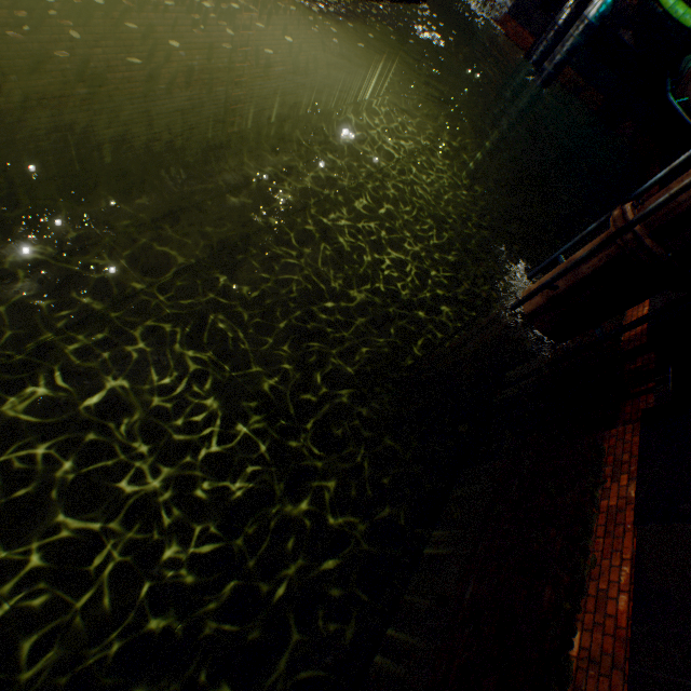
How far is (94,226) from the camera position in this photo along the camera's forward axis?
703cm

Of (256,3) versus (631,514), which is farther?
(256,3)

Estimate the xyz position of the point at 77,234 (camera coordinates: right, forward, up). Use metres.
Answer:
(-5.28, 6.80, 2.18)

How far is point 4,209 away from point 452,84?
60.5ft

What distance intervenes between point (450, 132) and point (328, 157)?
860 cm

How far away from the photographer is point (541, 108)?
50.3 feet

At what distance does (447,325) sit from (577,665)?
817 centimetres

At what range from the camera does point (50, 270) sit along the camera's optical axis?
6434mm

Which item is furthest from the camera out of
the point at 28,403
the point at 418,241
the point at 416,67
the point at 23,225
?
the point at 416,67

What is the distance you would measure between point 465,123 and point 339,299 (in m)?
13.7

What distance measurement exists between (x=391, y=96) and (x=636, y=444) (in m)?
18.0

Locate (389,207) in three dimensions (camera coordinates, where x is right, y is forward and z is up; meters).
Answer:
(1.59, 12.60, 5.02)

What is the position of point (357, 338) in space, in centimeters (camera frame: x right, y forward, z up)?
(33, 916, 19)

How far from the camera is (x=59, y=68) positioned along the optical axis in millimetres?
5484

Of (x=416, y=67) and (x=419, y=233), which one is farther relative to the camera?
(x=416, y=67)

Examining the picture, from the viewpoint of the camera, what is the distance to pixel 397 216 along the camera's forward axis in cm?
1257

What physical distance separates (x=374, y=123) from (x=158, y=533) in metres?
15.0

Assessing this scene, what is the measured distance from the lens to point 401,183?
44.0 ft

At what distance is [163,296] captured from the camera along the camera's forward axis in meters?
7.37

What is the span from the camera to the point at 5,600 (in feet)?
15.0

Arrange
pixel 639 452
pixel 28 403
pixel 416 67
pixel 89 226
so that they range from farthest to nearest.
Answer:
1. pixel 416 67
2. pixel 89 226
3. pixel 28 403
4. pixel 639 452

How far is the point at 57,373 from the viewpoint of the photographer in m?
6.01
